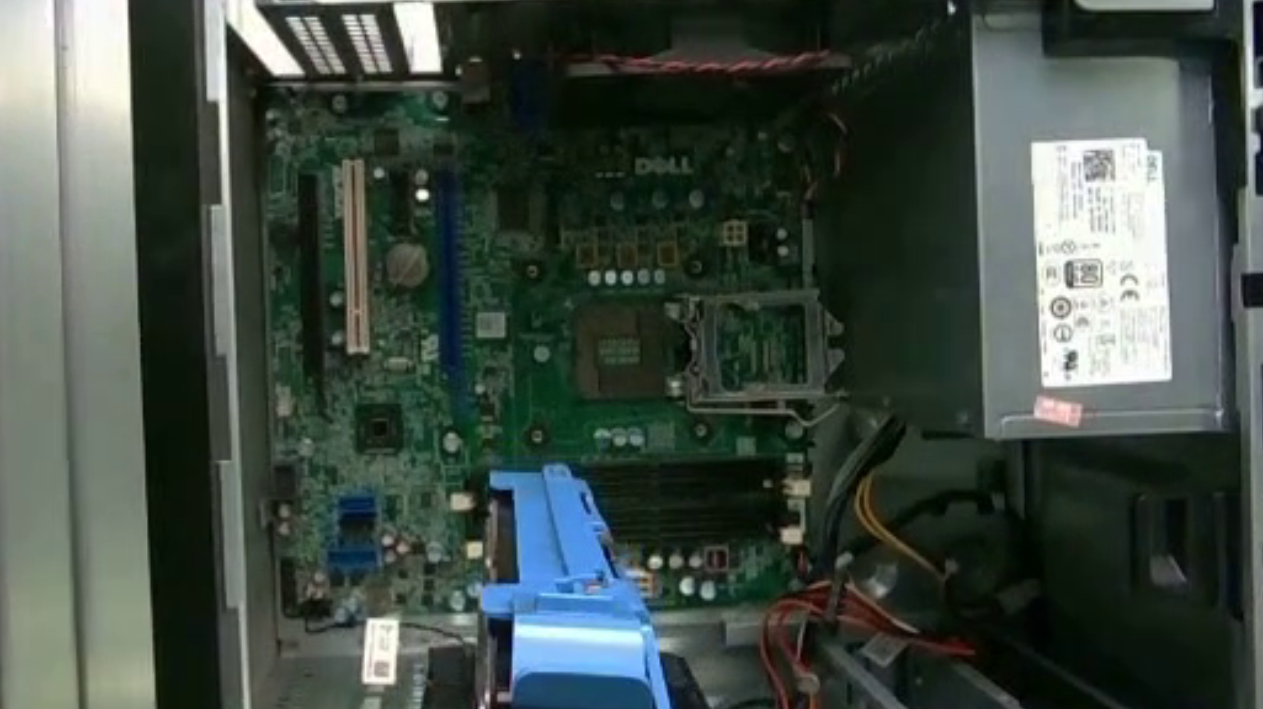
real length of the white sticker at (1096, 190) - 78 millimetres
the white sticker at (1096, 190) measured width - 42 millimetres
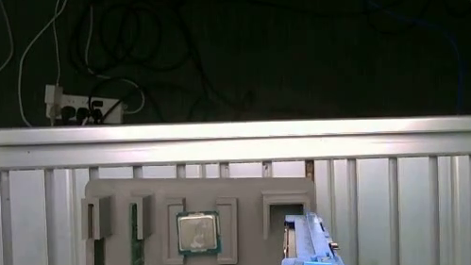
the processor chip at (198, 226) measured width - 35 millimetres
